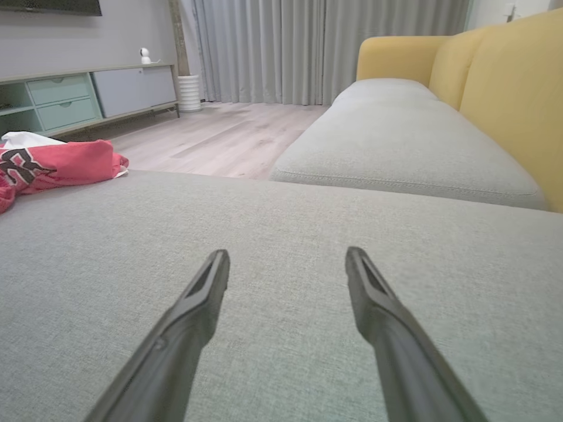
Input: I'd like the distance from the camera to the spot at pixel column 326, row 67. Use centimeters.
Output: Approx. 349 cm
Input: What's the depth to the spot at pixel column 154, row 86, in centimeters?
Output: Approx. 269 cm
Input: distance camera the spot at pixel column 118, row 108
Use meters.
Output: Approx. 2.35 m
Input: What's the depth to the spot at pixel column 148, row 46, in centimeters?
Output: Approx. 302 cm
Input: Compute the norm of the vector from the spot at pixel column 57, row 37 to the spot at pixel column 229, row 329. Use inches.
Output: Approx. 115 in
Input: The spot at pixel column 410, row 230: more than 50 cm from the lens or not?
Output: No
